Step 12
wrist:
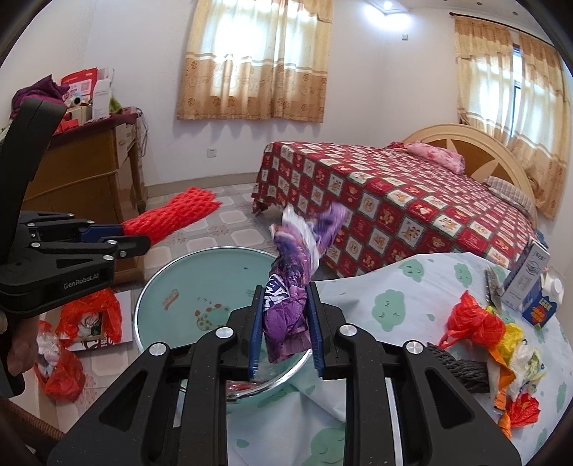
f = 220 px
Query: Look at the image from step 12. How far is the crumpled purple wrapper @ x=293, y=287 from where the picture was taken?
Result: around 0.11 m
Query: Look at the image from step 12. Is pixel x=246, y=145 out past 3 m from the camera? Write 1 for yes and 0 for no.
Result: 0
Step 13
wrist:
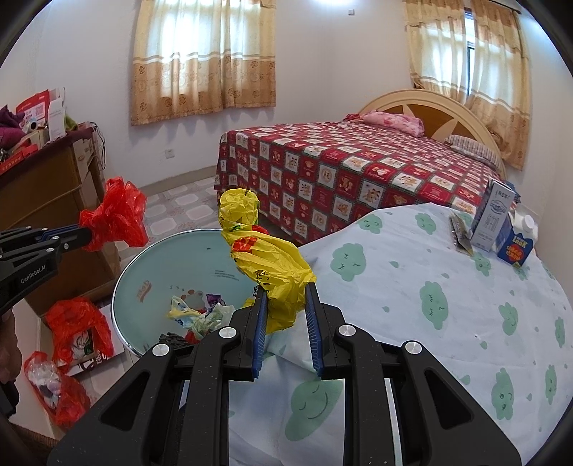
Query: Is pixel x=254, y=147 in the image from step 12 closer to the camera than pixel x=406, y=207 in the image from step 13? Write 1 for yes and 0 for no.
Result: 0
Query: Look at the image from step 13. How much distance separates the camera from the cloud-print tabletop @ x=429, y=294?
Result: around 0.22 m
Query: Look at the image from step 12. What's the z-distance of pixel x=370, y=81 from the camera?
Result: around 2.29 m
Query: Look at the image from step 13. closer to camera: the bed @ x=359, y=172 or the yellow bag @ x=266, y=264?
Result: the yellow bag
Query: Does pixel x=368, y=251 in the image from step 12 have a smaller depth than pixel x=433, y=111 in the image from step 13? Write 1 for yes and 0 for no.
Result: 1
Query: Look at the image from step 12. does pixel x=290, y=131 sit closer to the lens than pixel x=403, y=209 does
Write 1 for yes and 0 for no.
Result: 0
